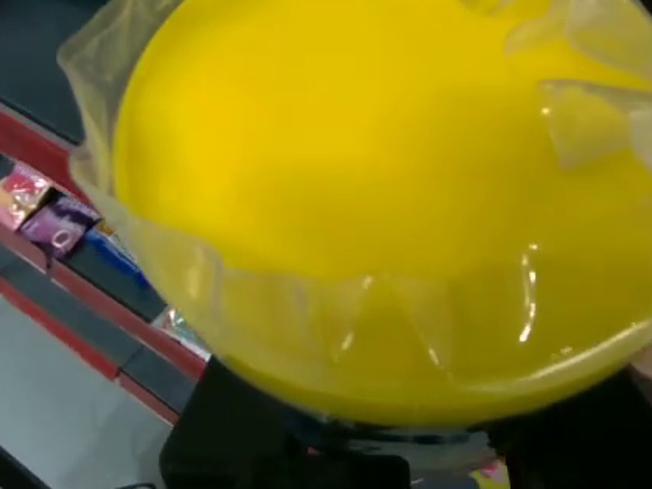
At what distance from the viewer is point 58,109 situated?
1.451ft

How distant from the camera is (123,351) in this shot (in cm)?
120.3

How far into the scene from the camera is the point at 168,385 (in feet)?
3.799

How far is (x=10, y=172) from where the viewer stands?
0.959 m

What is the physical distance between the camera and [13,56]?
0.490 m

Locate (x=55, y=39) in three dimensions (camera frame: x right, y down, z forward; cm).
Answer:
(-26.4, -20.0, 50.7)

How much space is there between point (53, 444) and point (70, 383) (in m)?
0.136

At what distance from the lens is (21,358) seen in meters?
1.305

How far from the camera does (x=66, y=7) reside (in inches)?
21.42

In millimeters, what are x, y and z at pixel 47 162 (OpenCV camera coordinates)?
(-227, -67, 426)

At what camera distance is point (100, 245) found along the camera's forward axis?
846 millimetres

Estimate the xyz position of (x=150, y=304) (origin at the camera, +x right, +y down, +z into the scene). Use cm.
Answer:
(-26.8, 9.1, 79.4)

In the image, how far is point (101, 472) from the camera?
3.827 ft

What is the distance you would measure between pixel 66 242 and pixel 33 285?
1.837 feet
